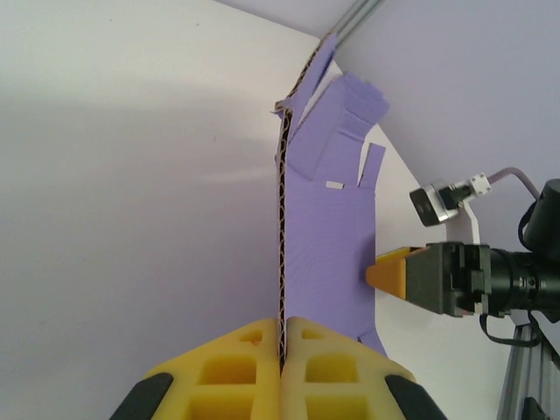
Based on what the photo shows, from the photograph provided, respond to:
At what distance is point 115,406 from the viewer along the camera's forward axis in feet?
0.616

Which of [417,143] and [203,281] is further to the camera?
[417,143]

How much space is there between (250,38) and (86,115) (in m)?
0.358

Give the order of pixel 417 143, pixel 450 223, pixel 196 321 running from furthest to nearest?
pixel 417 143, pixel 450 223, pixel 196 321

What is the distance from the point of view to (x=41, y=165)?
0.753ft

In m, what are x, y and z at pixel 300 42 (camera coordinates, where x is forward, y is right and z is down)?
(0.690, 0.048, -0.339)

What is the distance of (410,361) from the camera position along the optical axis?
378 mm

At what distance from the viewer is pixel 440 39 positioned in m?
0.657

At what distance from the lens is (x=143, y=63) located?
1.148 feet

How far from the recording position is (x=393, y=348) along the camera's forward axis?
1.211 ft

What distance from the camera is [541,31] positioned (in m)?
0.552

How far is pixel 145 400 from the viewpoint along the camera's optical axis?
5.6cm

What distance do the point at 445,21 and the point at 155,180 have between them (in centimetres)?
65.0

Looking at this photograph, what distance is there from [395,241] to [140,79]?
0.391m

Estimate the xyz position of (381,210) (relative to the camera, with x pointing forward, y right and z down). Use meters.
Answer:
(0.527, 0.162, 0.001)

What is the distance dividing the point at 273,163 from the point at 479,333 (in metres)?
0.419

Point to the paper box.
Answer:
(324,254)

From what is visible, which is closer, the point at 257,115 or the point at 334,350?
the point at 334,350
